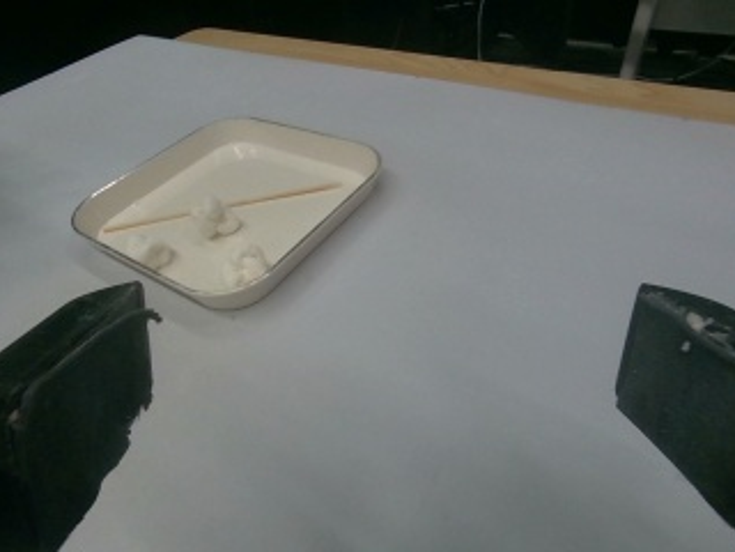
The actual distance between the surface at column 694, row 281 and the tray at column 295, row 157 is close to 24 cm.
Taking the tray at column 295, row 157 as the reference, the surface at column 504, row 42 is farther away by 144 cm.
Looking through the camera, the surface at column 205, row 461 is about 19 cm away.
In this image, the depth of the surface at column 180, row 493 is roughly 18 cm.
